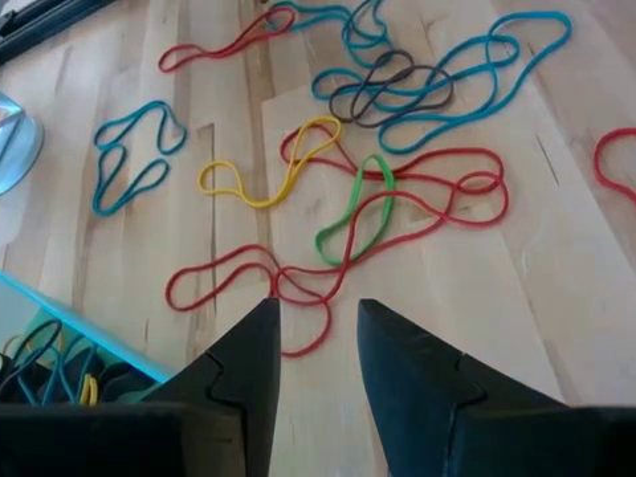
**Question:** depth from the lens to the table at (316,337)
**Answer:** approx. 24 cm

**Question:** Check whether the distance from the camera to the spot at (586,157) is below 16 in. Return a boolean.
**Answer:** true

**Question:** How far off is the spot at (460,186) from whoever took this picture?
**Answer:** approx. 25 cm

